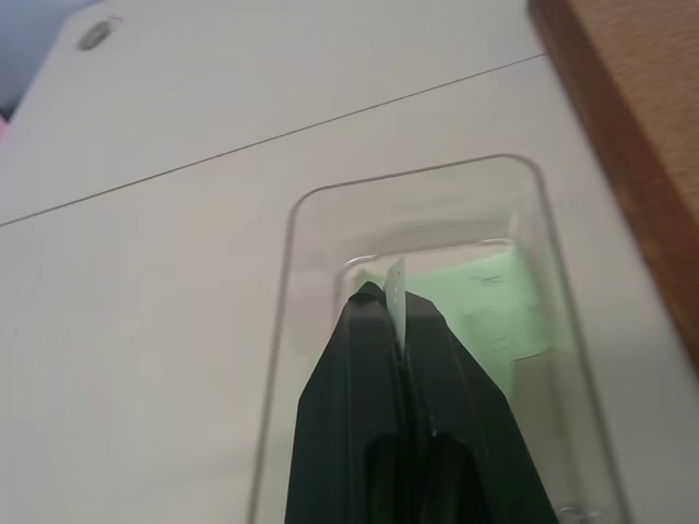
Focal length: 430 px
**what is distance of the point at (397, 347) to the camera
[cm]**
7.3 cm.

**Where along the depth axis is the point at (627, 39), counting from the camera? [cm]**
24.0 cm.

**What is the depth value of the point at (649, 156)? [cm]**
19.8 cm.

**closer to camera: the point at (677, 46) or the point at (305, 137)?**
The point at (677, 46).

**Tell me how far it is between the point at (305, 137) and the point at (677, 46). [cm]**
22.1 cm.

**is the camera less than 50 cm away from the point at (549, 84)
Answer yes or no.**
Yes.

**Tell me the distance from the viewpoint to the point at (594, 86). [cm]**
23.0 cm.

